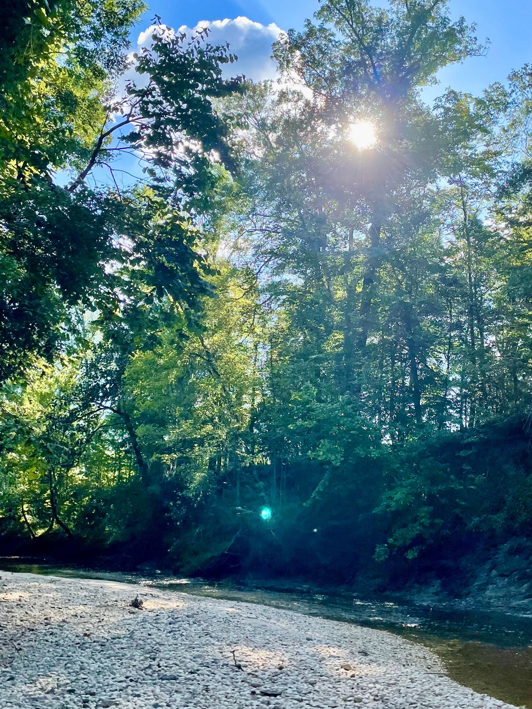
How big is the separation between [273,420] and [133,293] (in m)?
15.2

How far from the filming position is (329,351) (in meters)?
24.4

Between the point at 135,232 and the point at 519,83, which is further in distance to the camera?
the point at 519,83

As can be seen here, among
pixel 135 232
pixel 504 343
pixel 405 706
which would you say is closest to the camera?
pixel 405 706

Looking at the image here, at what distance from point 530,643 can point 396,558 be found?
10.3m

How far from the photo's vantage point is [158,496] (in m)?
30.1

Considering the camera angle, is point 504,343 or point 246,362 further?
point 246,362

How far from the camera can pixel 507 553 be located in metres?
17.9

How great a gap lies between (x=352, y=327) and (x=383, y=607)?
11.8 meters

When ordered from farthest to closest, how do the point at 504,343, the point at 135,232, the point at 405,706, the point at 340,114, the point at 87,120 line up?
1. the point at 340,114
2. the point at 504,343
3. the point at 87,120
4. the point at 135,232
5. the point at 405,706

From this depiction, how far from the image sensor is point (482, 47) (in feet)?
74.2

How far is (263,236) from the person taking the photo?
2645 cm

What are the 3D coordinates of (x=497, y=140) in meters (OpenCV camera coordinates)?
(12.21, -11.32, 26.77)

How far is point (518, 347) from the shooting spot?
1842 centimetres

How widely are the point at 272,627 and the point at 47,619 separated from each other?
13.3 feet

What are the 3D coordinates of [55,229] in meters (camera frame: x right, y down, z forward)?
(-3.52, -2.13, 9.18)

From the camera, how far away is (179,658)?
764 centimetres

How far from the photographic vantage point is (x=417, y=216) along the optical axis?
23905 mm

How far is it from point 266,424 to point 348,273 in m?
8.24

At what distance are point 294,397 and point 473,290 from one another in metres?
10.5

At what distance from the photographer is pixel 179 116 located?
34.2 ft

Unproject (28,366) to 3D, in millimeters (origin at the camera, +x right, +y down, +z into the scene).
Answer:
(-4040, 178, 9564)

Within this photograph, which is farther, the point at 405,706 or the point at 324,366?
the point at 324,366
